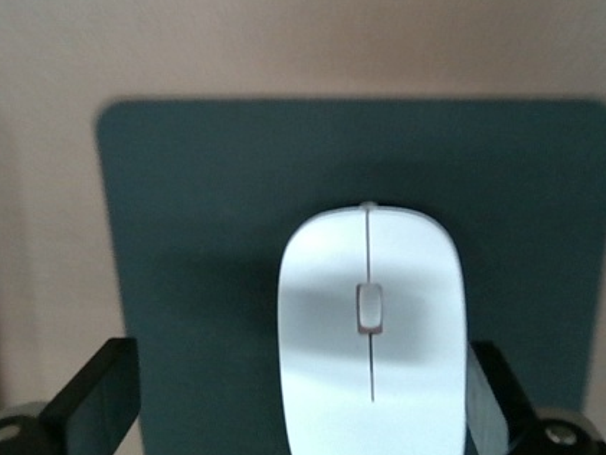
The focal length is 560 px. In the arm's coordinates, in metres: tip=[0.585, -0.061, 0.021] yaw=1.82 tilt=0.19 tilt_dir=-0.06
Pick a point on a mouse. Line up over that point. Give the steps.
Mouse: at (372, 349)
Spot straight below the gripper: (305, 350)
Gap right in the image ≈ 0.021 m
Gap up in the image ≈ 0.001 m
Image right, in the arm's axes = (cos(yaw), sin(yaw)) = (cos(1.82), sin(1.82)) = (-0.247, 0.969)
Image up, in the arm's axes = (-sin(yaw), cos(yaw)) = (-0.969, -0.247)
Move = gap right × image right + gap up × image up = 0.021 × (-0.247, 0.969) + 0.001 × (-0.969, -0.247) = (-0.006, 0.020) m
Goal = tip + move = (0.585, -0.061) + (-0.006, 0.020) = (0.579, -0.041) m
Length of the move = √((-0.006)² + 0.020²) = 0.021 m
Lined up to begin with (within 0.02 m)? 0.021 ≥ 0.02, so no
